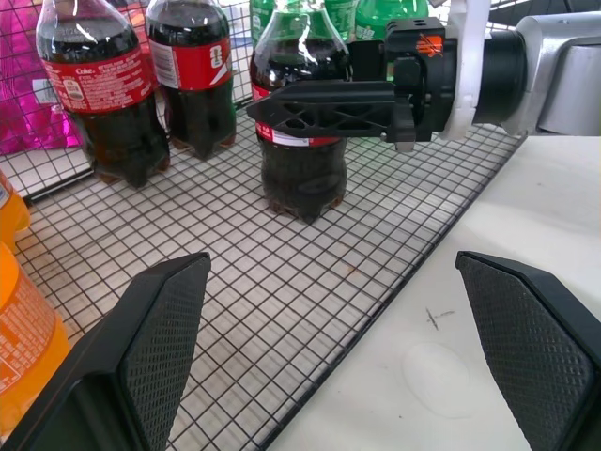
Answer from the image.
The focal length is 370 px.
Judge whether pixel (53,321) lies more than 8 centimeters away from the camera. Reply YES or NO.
YES
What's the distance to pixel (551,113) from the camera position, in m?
Roughly 0.18 meters
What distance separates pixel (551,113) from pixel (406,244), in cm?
Roughly 12 centimeters
